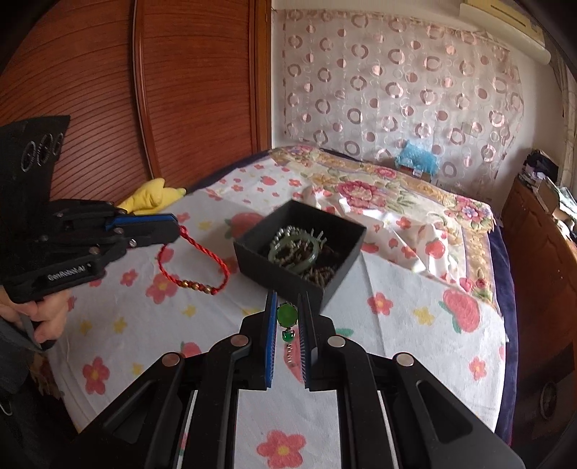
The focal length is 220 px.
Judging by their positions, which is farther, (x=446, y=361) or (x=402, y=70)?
(x=402, y=70)

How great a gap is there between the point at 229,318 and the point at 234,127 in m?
1.164

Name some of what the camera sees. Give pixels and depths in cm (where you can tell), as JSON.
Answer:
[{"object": "jade bangle", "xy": [294, 250]}, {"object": "black box", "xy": [284, 277], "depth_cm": 24.3}, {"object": "red cord bracelet", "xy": [194, 260]}, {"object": "yellow plush toy", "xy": [151, 196], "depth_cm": 57.8}, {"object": "wooden wardrobe", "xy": [162, 90], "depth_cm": 64.1}, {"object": "green pendant necklace", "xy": [287, 316]}]

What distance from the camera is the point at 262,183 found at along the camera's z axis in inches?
39.49

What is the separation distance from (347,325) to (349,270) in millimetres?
83

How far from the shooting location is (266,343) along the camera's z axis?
0.079m

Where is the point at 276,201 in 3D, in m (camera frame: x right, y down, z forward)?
(-0.048, -0.175, 0.922)

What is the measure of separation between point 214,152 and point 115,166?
1.781ft

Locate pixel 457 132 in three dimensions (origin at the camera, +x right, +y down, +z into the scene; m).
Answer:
(1.418, -0.925, 1.275)

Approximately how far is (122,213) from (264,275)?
0.175 meters

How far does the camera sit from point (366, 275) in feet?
0.986

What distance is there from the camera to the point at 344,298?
27.3 centimetres

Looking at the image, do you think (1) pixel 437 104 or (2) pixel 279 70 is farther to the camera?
(2) pixel 279 70

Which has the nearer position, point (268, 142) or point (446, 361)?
point (446, 361)

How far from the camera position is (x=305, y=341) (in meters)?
0.082

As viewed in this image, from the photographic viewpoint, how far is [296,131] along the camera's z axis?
209.9 cm

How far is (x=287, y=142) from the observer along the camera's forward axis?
222.6 cm

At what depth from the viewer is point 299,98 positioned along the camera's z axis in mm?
1854
